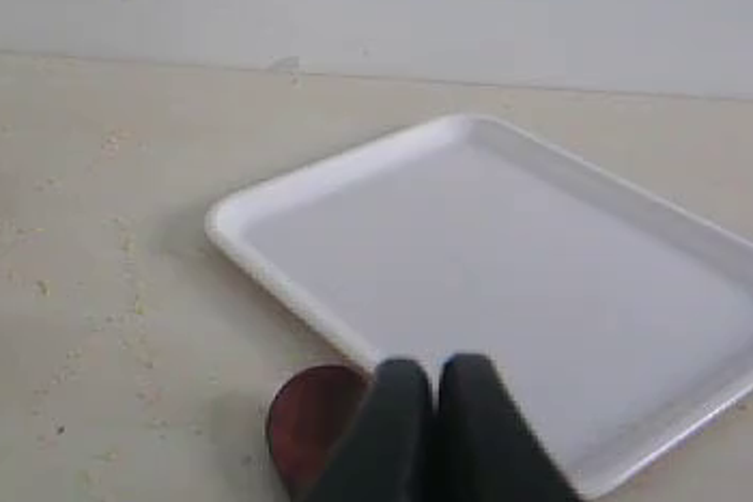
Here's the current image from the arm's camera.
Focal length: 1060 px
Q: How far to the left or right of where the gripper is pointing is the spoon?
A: 1.7 inches left.
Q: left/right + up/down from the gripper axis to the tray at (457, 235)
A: 0.5 inches right and 6.1 inches down.
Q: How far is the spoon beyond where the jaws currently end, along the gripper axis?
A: 9.3 inches.
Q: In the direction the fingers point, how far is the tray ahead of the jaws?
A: 15.0 inches.
